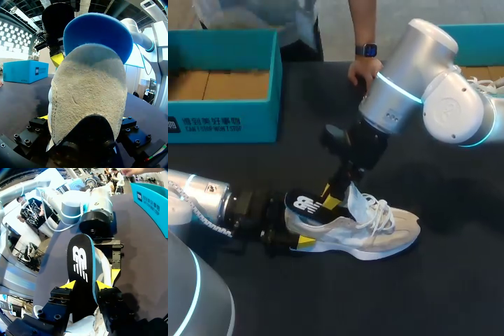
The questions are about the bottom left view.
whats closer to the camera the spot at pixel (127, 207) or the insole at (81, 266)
The insole at (81, 266).
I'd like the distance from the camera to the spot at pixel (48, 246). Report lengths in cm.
46.7 cm.
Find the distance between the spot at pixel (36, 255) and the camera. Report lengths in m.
2.110 m or so.
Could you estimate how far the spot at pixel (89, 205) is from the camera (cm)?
22.1 cm.
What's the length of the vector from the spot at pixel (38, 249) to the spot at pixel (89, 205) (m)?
approx 2.433 m
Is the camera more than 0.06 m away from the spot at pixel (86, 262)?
Yes
